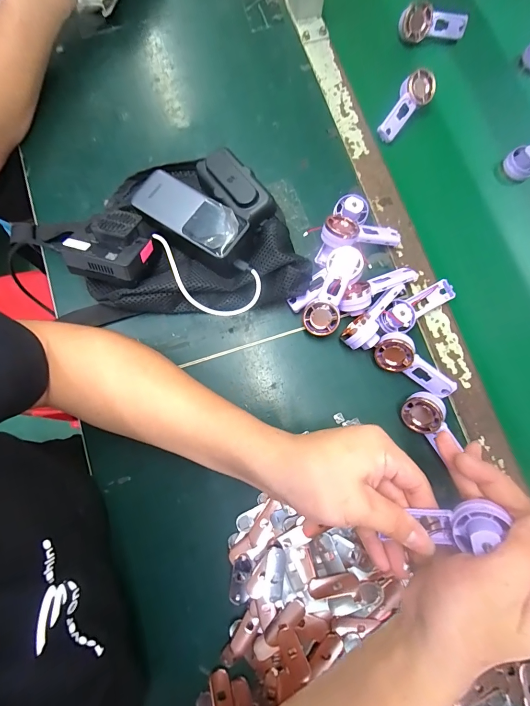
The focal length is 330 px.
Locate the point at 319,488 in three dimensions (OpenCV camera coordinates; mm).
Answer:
(40, 99, 240)

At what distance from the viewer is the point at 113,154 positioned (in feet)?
1.37

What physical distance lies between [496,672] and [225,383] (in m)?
0.38

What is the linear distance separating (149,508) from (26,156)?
1.474 feet

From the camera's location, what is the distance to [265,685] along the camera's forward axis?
1.044 feet

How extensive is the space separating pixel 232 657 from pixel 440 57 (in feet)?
2.62

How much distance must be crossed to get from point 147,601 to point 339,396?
28.6cm

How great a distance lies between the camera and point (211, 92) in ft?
1.44

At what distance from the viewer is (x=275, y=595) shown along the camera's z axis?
0.32m

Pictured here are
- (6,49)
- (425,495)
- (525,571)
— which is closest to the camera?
(525,571)

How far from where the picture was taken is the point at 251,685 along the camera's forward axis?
12.49 inches

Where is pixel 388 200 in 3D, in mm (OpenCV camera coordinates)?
(156, -193, 416)

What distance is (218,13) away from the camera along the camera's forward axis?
46.7 centimetres

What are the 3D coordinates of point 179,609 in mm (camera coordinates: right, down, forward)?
(-85, 256, 328)

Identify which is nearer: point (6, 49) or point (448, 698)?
point (448, 698)

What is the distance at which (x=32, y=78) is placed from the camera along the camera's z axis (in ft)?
1.36

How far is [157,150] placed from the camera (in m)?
0.42

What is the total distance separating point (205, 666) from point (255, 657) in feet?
0.17

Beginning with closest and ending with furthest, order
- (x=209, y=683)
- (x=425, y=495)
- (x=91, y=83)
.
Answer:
(x=425, y=495) → (x=209, y=683) → (x=91, y=83)

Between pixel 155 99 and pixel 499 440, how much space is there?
594 millimetres

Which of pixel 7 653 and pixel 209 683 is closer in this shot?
pixel 7 653

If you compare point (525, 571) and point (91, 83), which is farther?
point (91, 83)

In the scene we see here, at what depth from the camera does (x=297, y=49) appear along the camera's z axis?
454 millimetres
